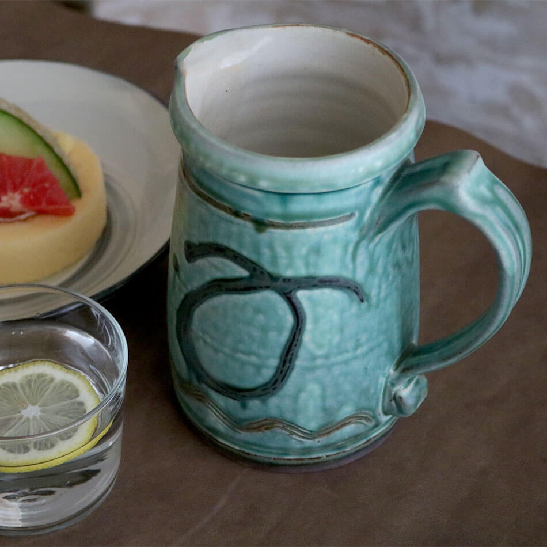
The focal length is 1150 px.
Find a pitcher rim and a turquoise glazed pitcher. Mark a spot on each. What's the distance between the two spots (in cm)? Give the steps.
Pitcher rim: at (297, 166), depth ~ 44.3 cm
Turquoise glazed pitcher: at (313, 242), depth ~ 46.5 cm
Difference in the image plane ~ 3.0 cm
Depth difference = 46.5 - 44.3 = 2.2 cm
Total distance = sqrt(difference in the image plane**2 + depth difference**2) = sqrt(3.0**2 + 2.2**2) = 3.7 cm
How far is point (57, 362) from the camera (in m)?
0.574
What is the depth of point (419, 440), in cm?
57.0
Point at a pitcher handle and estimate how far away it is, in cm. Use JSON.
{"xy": [499, 228], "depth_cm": 46.0}
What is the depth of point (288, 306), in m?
0.481
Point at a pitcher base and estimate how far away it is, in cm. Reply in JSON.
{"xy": [280, 453], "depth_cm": 53.7}
